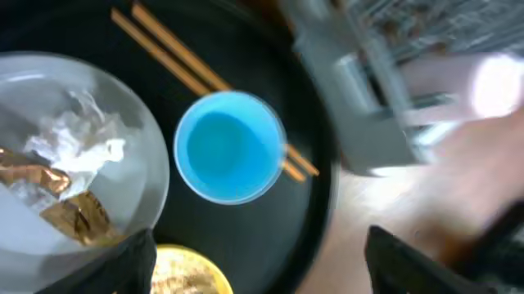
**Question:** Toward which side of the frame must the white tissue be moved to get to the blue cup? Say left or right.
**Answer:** right

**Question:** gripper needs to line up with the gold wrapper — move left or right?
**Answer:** left

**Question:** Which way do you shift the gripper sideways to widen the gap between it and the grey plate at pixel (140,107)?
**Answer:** right

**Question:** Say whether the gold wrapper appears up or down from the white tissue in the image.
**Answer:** down

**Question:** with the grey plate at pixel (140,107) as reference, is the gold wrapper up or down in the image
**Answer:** down

